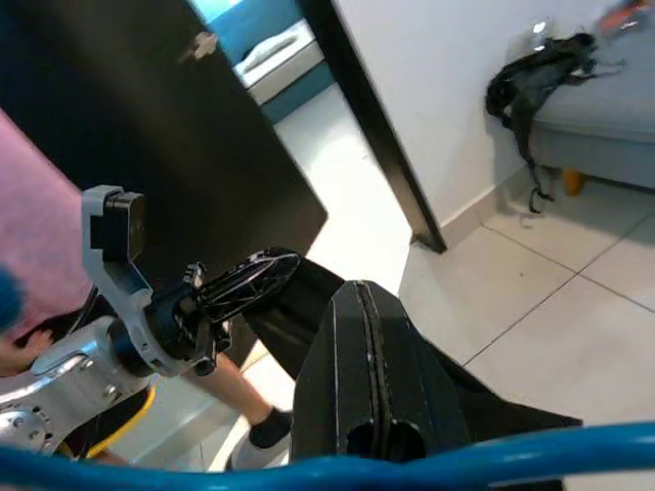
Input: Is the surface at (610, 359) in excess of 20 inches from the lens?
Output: Yes.
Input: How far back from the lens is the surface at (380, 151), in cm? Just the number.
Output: 114.1
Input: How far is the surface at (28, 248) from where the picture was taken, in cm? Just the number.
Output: 61.3
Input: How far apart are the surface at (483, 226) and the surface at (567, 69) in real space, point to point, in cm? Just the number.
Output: 46.6
